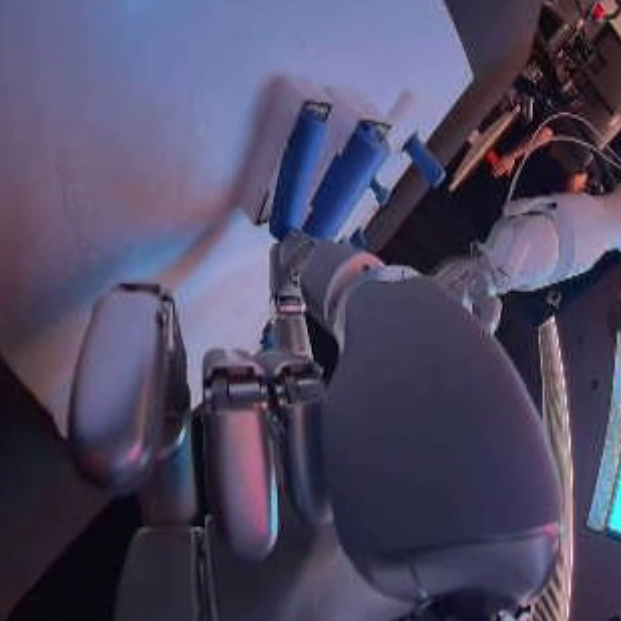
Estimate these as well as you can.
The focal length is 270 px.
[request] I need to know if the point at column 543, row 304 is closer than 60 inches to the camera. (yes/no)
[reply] No
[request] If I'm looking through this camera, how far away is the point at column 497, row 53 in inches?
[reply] 8.7
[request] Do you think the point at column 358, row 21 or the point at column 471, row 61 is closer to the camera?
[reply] point at column 358, row 21
